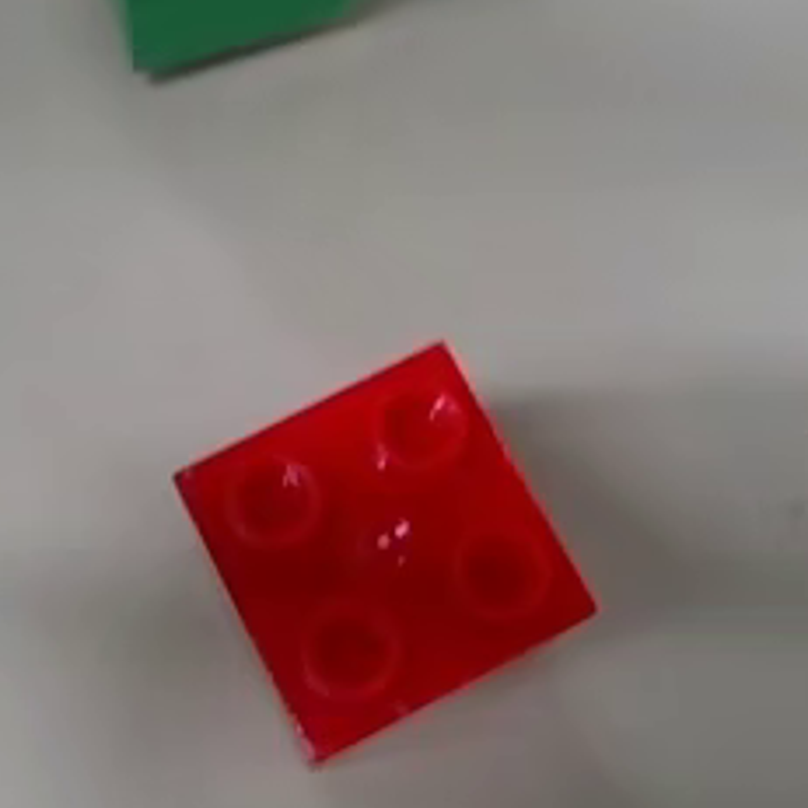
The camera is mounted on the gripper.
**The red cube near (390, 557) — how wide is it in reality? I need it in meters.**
About 0.029 meters, judging by the image.

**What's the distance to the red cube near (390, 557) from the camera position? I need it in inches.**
Roughly 4.9 inches from the viewpoint.

